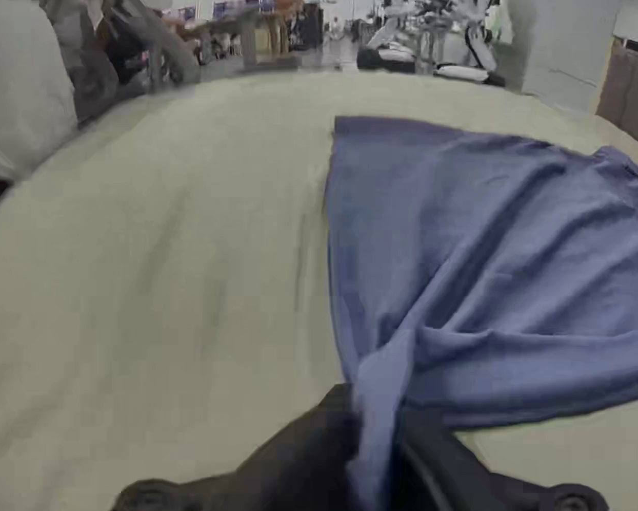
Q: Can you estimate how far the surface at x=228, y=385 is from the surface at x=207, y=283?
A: 3.2 in.
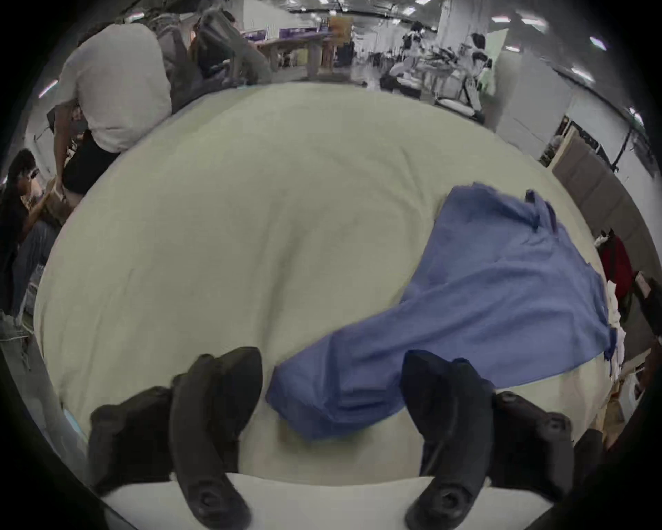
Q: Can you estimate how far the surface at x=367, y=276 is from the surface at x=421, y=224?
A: 3.6 in.
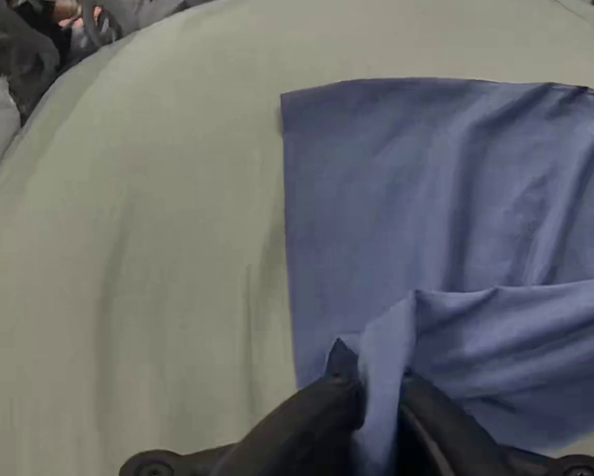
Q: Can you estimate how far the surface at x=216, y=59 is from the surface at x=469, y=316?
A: 18.3 in.
